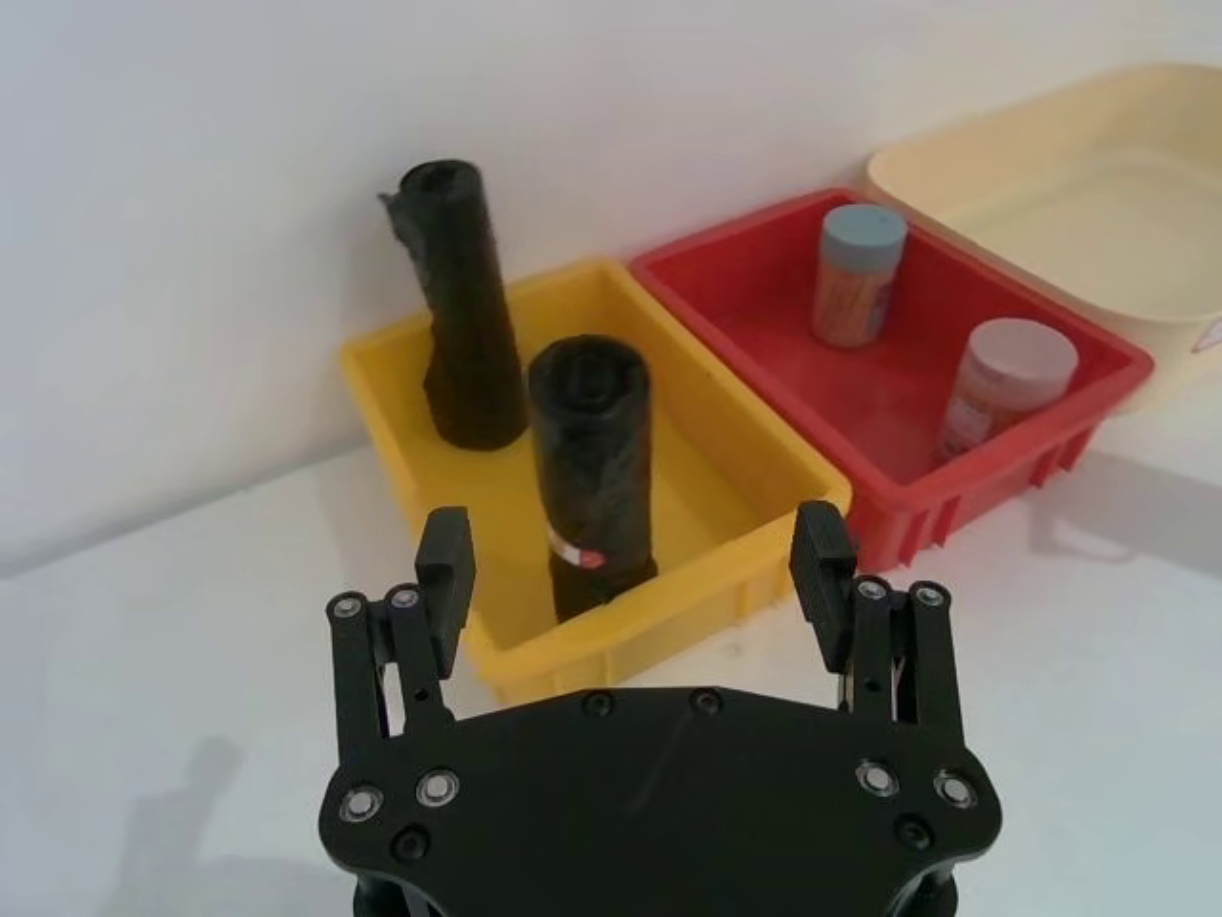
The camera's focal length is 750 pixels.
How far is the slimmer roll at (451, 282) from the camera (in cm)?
43.4
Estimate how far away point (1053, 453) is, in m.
0.393
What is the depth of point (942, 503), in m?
0.358
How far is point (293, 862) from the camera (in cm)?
30.2
